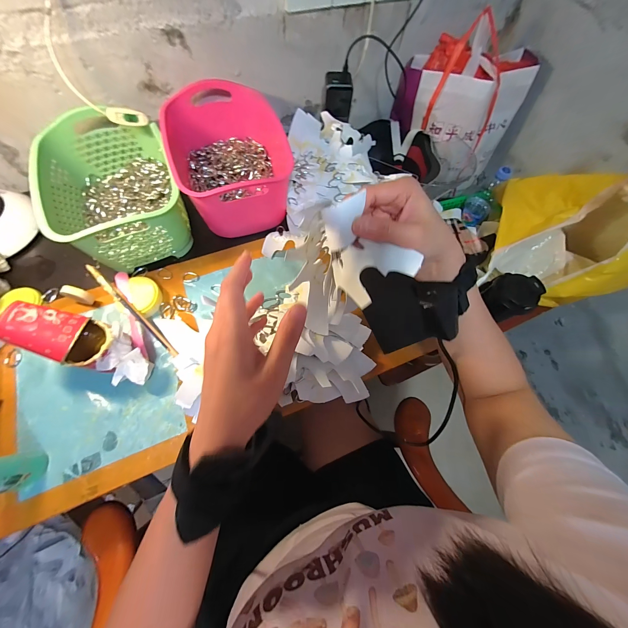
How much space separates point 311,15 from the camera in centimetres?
47.3

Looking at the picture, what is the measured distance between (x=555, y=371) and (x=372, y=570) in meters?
1.003

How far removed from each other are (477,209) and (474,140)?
185mm

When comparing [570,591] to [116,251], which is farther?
[116,251]

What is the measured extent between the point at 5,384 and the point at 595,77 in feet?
4.068

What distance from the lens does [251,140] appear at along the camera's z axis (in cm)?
57.4

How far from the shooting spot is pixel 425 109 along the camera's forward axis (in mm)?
636

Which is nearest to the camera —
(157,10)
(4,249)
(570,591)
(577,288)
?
(570,591)

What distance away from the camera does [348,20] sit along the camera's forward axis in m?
0.501

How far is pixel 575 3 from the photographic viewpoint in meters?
0.538

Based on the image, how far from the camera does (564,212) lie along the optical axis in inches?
23.88

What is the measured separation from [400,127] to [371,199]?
0.632 metres

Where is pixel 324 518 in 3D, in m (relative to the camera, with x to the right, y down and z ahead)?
(0.018, 0.334, 0.434)

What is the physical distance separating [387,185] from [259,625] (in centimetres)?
38.0

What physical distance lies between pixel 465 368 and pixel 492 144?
2.365 feet

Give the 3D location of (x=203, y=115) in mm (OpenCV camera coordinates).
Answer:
(-218, -392, 522)

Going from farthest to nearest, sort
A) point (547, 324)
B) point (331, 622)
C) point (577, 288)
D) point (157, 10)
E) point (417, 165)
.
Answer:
point (547, 324), point (417, 165), point (577, 288), point (157, 10), point (331, 622)

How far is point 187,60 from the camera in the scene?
0.462 metres

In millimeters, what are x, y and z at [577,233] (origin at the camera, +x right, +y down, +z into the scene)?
(719, -218, 721)

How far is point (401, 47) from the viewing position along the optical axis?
1.898 feet

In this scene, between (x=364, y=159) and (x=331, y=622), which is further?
(x=364, y=159)

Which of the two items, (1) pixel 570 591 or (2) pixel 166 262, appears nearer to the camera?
(1) pixel 570 591

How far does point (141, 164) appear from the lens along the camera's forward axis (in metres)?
0.524
